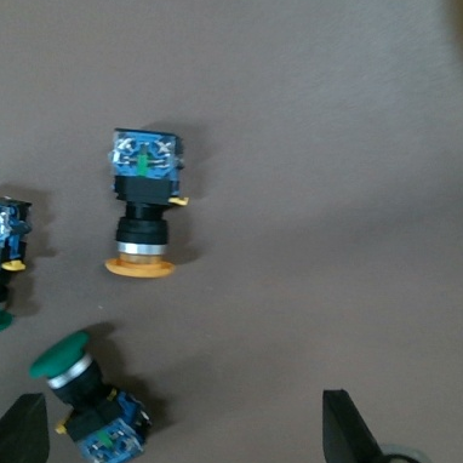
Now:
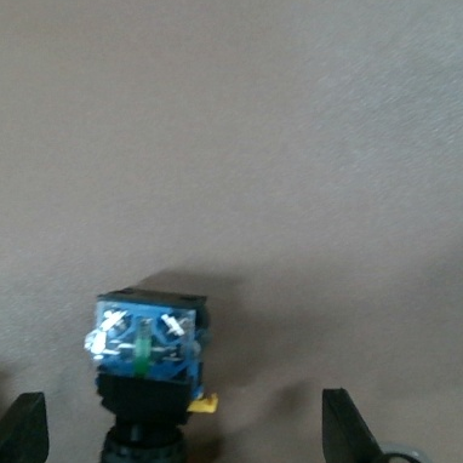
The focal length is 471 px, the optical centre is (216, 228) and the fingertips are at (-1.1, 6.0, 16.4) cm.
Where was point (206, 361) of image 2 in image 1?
[180, 179]
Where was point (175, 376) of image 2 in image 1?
[163, 176]
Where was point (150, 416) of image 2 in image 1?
[147, 200]
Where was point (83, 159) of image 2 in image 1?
[100, 47]
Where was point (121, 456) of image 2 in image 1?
[130, 224]
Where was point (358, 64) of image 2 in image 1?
out of view
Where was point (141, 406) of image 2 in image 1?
[141, 194]
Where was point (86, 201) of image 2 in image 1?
[103, 76]
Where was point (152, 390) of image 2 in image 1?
[148, 184]
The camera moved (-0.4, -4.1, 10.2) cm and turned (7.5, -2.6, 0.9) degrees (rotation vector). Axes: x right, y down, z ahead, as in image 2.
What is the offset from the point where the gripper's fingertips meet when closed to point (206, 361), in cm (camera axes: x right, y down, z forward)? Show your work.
Match in image 1: (180, 179)
Lens distortion: small
With the camera's turn undone = (180, 179) rotated by (-7.5, 2.6, -0.9) degrees = (201, 241)
Disparity in y = 241 − 361 = -120 px
Pixels from centre = 241 − 228 = 13 px
Depth = (focal length × move down − pixels from centre × move ahead) / disparity = (471 × (-4.1) − 13 × 10.2) / (-120) = (-1931.1 − 132.6) / (-120) = -2063.7 / (-120) = 17.2 cm
Right of the camera = (x − centre x) × depth / focal length = (206 − 216) × 17.2 / 471 = -0.4 cm
Down from the camera = (y − centre y) × depth / focal length = (361 − 228) × 17.2 / 471 = 4.9 cm
From the fingertips = (right, down, depth) − fingertips = (-0.4, 4.9, 17.2) − (-1.1, 6.0, 16.4) = (0.7, -1.1, 0.8) cm
If I closed now, would that point be between the fingertips? maybe
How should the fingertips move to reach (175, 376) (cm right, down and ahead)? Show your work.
Match in image 1: (163, 176)
Lens distortion: small
With the camera's turn undone = (163, 176) rotated by (-7.5, 2.6, -0.9) degrees = (184, 239)
Disparity in y = 239 − 376 = -137 px
Pixels from centre = 239 − 228 = 11 px
Depth = (focal length × move down − pixels from centre × move ahead) / disparity = (471 × (-4.1) − 11 × 10.2) / (-137) = (-1931.1 − 112.2) / (-137) = -2043.3 / (-137) = 14.9 cm
Right of the camera = (x − centre x) × depth / focal length = (175 − 216) × 14.9 / 471 = -1.3 cm
Down from the camera = (y − centre y) × depth / focal length = (376 − 228) × 14.9 / 471 = 4.7 cm
From the fingertips = (right, down, depth) − fingertips = (-1.3, 4.7, 14.9) − (-1.1, 6.0, 16.4) = (-0.2, -1.3, -1.5) cm
If I closed now, would that point be between the fingertips? maybe
